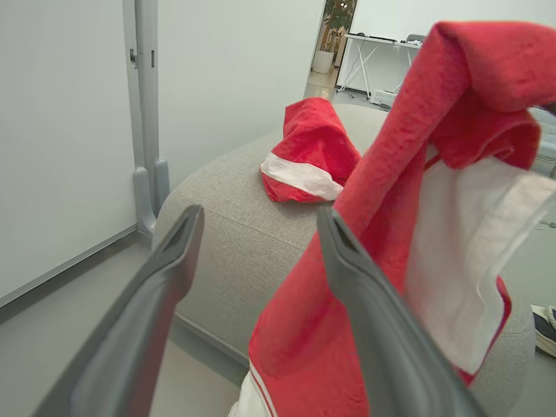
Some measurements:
| depth to the white table seen at x=388, y=41 | 133.3 inches |
| the spot at pixel x=302, y=79 distance from viewpoint | 53.3 inches |
| line length the spot at pixel x=523, y=346 to the spot at pixel x=164, y=22 | 31.3 inches |
| depth of the spot at pixel x=523, y=330 | 12.9 inches |
